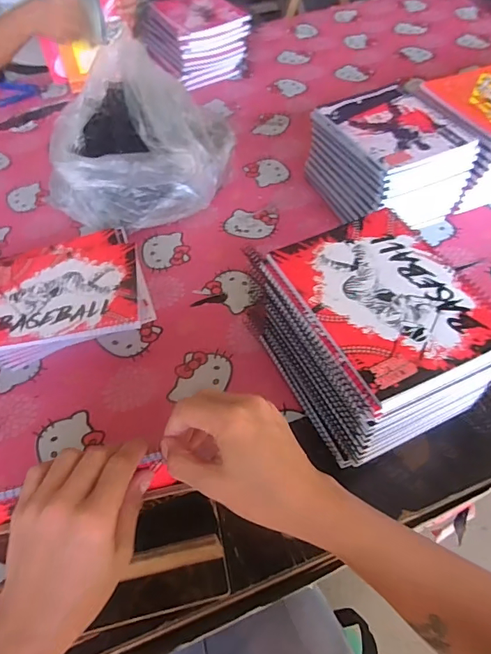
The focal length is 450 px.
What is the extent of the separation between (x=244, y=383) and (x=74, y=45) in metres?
0.927

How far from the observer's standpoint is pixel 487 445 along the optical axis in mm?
502

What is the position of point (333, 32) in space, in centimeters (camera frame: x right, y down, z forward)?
(22.5, -75.7, 121.8)

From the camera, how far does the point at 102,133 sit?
0.767m

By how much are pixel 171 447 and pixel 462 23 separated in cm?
139.1

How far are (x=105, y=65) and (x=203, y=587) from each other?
2.530 ft

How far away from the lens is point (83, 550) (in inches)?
10.79

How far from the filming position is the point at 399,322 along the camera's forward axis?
41.1 centimetres

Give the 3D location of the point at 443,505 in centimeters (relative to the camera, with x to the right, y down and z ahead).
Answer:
(20.9, 19.1, 46.7)

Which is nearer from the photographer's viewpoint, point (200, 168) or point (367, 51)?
point (200, 168)

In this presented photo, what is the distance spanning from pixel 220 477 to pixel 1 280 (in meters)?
0.459

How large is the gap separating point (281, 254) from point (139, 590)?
362mm

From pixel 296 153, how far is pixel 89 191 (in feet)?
1.310

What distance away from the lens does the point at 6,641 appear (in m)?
0.262

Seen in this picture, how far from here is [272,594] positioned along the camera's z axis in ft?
1.414

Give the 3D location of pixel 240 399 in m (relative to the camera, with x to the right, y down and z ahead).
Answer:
(-0.004, 0.053, 0.314)

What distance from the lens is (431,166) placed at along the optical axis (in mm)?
654

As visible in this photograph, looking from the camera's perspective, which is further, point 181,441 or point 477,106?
point 477,106

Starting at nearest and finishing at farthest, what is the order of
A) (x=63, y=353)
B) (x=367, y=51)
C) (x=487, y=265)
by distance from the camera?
(x=63, y=353) → (x=487, y=265) → (x=367, y=51)

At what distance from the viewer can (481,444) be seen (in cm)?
50.4

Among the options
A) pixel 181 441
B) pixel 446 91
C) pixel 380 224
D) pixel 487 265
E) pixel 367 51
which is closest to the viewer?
pixel 181 441

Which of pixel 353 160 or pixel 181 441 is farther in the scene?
pixel 353 160

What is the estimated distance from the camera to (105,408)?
1.804 ft
